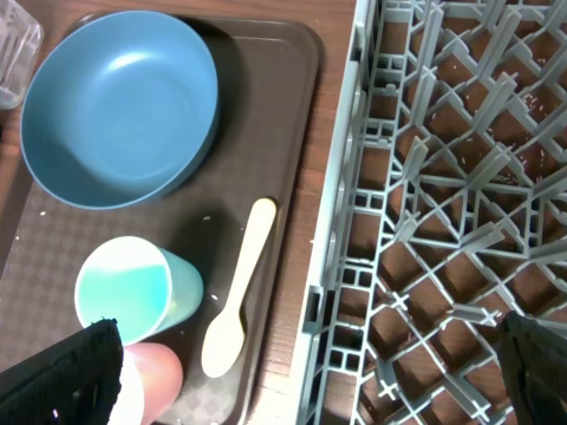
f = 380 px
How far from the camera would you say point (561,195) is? Depth: 29.7 centimeters.
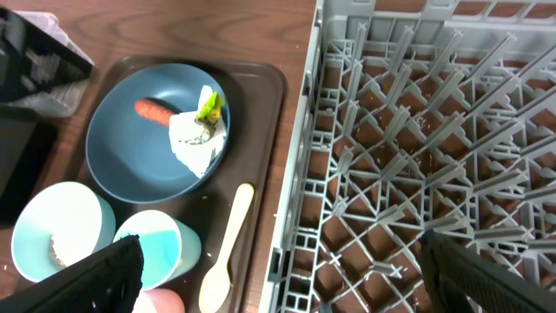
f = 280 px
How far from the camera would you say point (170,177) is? Depth: 39.2 centimeters.
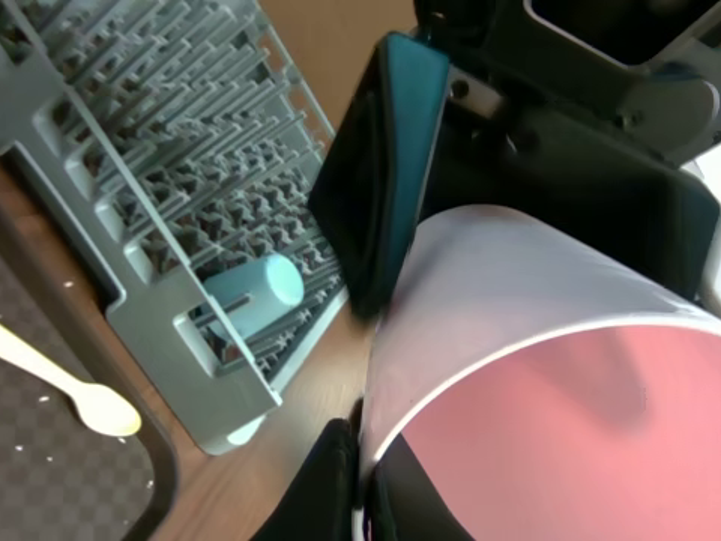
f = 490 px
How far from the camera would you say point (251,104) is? Depth: 67.6 centimeters.
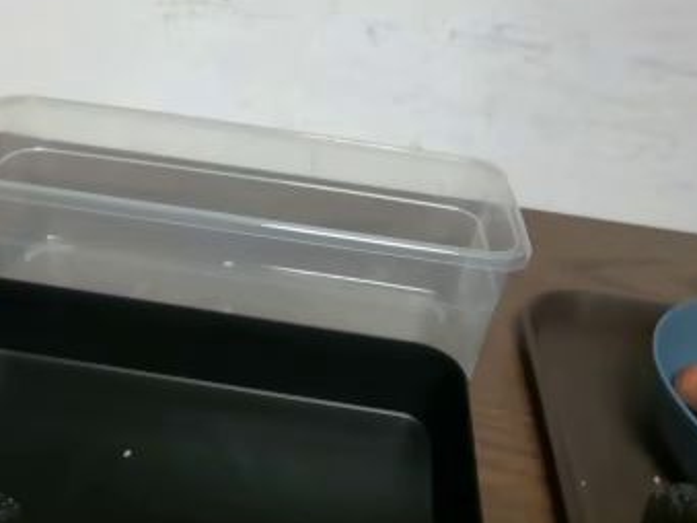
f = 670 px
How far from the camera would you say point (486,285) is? Depth: 32.4 centimeters.
